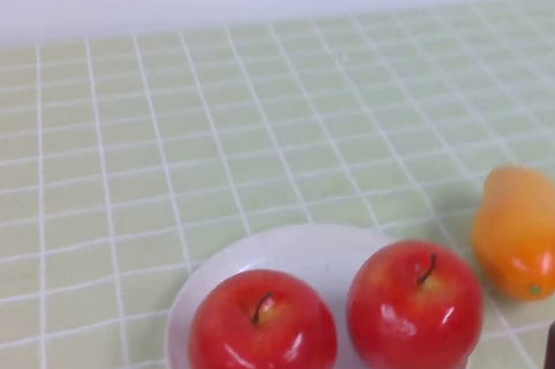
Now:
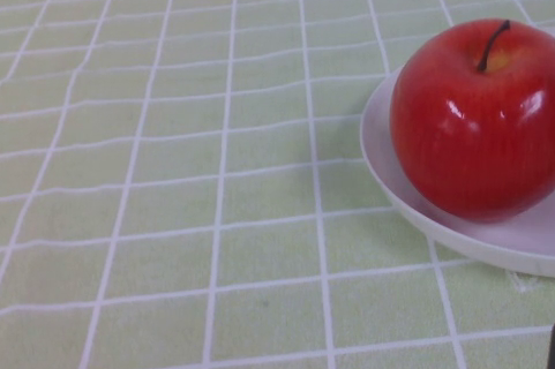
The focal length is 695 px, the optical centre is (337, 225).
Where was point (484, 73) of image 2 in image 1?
[256, 325]
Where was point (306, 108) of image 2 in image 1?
[116, 305]
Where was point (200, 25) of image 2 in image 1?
[8, 211]
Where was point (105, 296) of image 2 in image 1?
out of view
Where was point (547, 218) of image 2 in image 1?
out of view
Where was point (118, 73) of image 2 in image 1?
out of view
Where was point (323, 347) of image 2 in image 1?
out of view
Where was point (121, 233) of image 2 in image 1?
out of view
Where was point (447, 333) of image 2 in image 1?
out of view
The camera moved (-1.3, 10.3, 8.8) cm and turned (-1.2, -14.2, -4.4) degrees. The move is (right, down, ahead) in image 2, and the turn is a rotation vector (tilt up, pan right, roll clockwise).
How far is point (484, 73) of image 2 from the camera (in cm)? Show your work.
Same point in image 1: (256, 325)
Lens distortion: small
Corrected for the turn = (256, 325) rotated by (1.2, 14.2, 4.4) degrees = (422, 310)
Parallax in y = 310 - 73 = 237 px
Pixels from centre = 310 - 225 = 85 px
Depth = (focal length * move down - pixels from centre * move ahead) / parallax = (695 * 10.3 - 85 * 8.8) / 237 = (7158.5 - 748) / 237 = 6410.5 / 237 = 27.0 cm
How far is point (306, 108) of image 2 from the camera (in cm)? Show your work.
Same point in image 1: (116, 305)
Lens distortion: small
Corrected for the turn = (116, 305) rotated by (1.2, 14.2, 4.4) degrees = (291, 277)
Parallax in y = 277 - 108 = 169 px
Pixels from centre = 277 - 225 = 52 px
Depth = (focal length * move down - pixels from centre * move ahead) / parallax = (695 * 10.3 - 52 * 8.8) / 169 = (7158.5 - 457.6) / 169 = 6700.9 / 169 = 39.7 cm
